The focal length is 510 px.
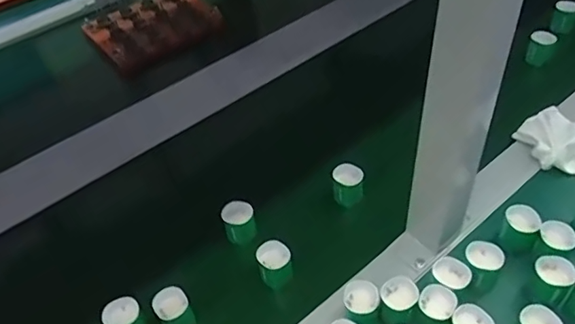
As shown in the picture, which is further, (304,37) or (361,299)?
(304,37)

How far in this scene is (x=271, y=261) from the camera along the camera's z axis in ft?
1.510

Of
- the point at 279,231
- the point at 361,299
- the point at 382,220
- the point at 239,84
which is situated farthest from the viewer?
the point at 239,84

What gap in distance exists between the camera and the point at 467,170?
1.401ft

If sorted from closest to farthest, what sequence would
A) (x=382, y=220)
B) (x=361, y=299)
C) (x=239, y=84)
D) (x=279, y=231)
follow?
(x=361, y=299), (x=382, y=220), (x=279, y=231), (x=239, y=84)

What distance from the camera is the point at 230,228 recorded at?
497 mm

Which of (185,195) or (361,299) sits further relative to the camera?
(185,195)

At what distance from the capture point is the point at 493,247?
17.14 inches

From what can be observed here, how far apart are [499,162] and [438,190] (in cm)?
34.0

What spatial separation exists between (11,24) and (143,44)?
30.2cm

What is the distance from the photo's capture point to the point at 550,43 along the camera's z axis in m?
0.663

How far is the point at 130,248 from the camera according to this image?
791 mm

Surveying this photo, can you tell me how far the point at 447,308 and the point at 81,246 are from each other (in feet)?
1.916

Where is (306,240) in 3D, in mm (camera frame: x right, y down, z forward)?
(28, 112, 725)

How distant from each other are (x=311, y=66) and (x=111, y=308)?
1.232 feet

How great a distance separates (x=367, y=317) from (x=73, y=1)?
2.622 feet

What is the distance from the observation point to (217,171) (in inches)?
30.27

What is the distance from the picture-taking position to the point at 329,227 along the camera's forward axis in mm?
702

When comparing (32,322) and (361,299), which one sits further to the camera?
(32,322)

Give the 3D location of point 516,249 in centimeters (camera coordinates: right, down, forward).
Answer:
(20.7, 7.9, 46.0)

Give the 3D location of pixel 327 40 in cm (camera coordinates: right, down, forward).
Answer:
(6.1, -18.2, 76.4)

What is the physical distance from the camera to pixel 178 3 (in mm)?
850

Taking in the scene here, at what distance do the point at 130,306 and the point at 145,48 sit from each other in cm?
45.3
